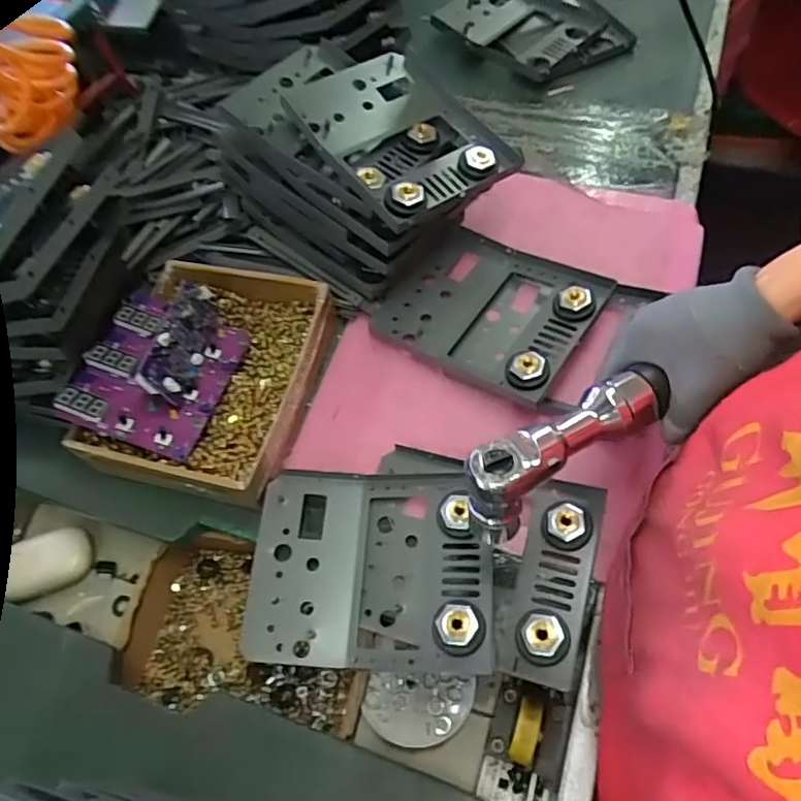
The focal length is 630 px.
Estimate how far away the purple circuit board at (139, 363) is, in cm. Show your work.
Edge pixels: (205, 286), (114, 440)
Actual size ≈ 15.8 cm
Size in pixels = √((205 − 114)² + (440 − 286)²) = 179 px
Distance from the camera = focal length × actual size ÷ size in pixels = 630 × 15.8 ÷ 179 = 55.6 cm
